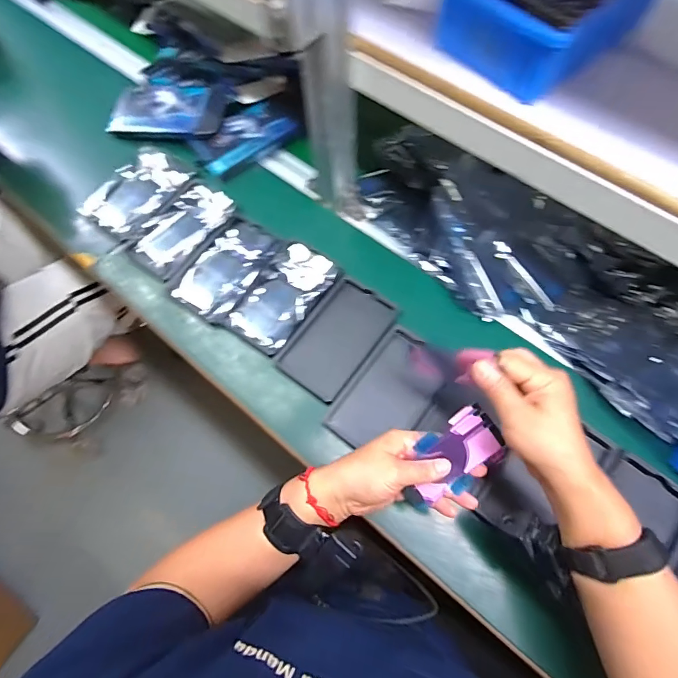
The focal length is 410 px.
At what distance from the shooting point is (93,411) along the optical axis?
1184 mm

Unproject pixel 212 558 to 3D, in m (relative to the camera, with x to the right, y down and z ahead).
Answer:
(-0.116, 0.201, 0.374)

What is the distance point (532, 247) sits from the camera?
0.551m

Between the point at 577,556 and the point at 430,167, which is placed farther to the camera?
the point at 430,167

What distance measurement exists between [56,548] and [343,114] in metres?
1.398

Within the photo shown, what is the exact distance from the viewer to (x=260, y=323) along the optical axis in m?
0.551

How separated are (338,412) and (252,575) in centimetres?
19.4

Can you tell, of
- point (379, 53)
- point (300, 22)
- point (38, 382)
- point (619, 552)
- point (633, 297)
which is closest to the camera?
point (619, 552)

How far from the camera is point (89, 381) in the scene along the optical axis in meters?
1.188

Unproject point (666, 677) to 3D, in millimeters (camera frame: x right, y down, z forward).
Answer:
(226, 233, 283)

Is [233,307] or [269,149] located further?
[269,149]

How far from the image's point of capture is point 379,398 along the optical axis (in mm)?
534

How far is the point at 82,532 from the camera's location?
122.2 cm

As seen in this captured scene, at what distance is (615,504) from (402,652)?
7.74 inches

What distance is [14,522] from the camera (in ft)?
3.813

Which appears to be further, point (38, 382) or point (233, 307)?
point (38, 382)

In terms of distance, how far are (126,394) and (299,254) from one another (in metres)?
0.887

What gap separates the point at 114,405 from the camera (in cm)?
118.4

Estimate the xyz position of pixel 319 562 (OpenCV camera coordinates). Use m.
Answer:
(-0.018, 0.205, 0.376)

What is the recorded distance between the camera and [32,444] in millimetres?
1170

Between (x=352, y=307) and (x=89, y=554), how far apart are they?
4.018 ft

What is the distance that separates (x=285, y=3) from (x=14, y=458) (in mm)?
1330

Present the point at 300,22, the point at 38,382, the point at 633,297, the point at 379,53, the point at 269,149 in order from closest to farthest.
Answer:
the point at 300,22, the point at 379,53, the point at 633,297, the point at 269,149, the point at 38,382
